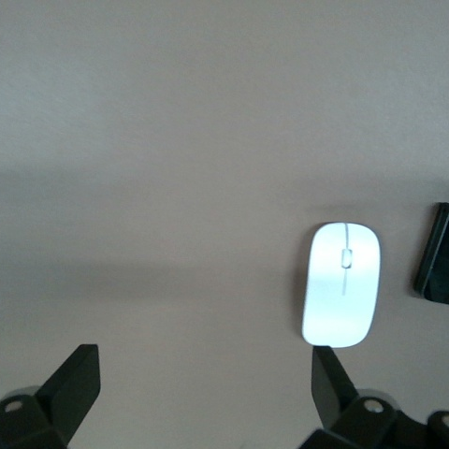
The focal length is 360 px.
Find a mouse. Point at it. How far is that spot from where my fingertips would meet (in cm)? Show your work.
Where the fingertips would meet: at (205, 365), depth ≈ 16.4 cm
Mouse: at (342, 297), depth ≈ 29.6 cm
Forward = object depth - fingertip depth = 29.6 - 16.4 = 13.2 cm
Right of the fingertips ≈ 10.4 cm
Down from the fingertips ≈ -0.6 cm
Straight-line distance = sqrt(forward^2 + right^2 + down^2) = sqrt(13.2^2 + 10.4^2 + (-0.6)^2) = 16.8 cm
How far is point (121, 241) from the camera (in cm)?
31.2
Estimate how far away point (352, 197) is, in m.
0.302
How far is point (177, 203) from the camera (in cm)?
30.4
